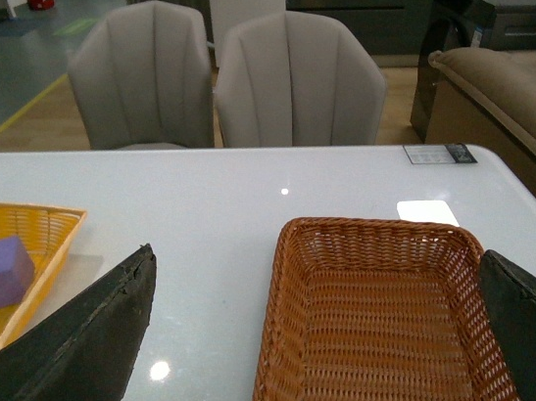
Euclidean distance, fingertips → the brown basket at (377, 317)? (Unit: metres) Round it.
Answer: 0.40 m
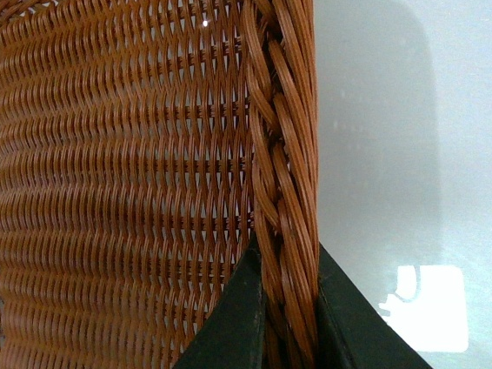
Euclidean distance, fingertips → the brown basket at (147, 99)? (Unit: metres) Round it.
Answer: 0.10 m
